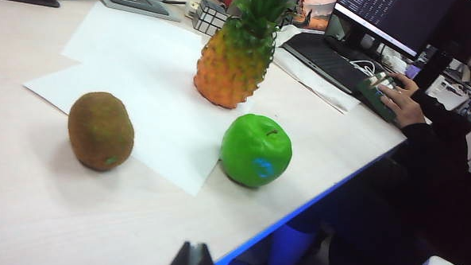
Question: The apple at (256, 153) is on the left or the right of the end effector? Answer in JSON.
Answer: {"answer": "right"}

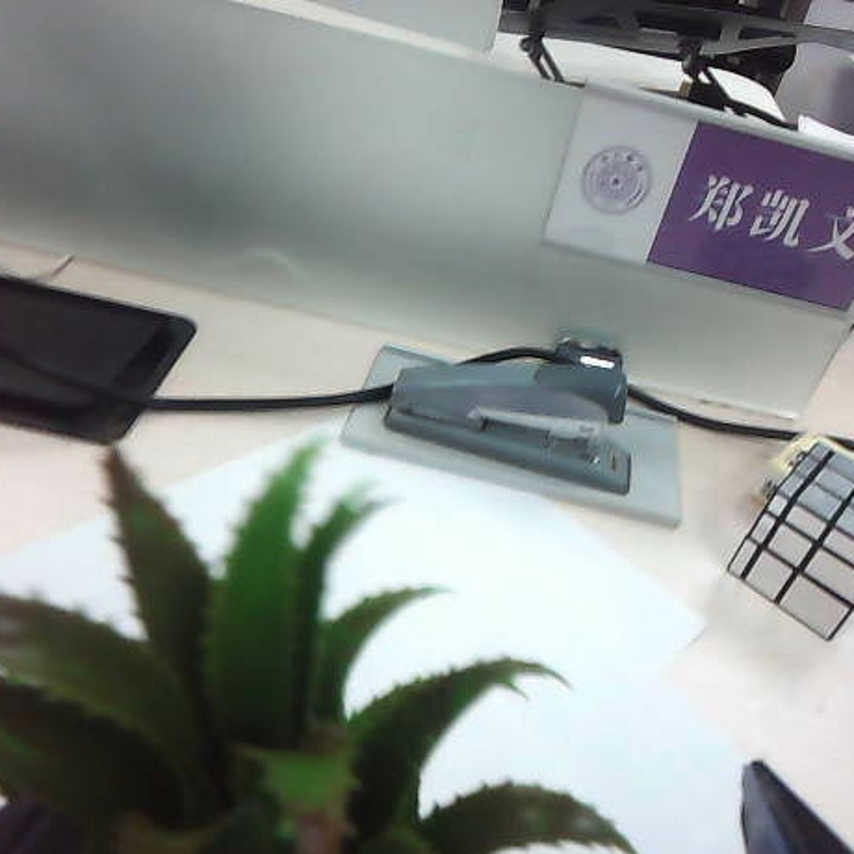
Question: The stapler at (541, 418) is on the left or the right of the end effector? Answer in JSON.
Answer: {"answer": "right"}

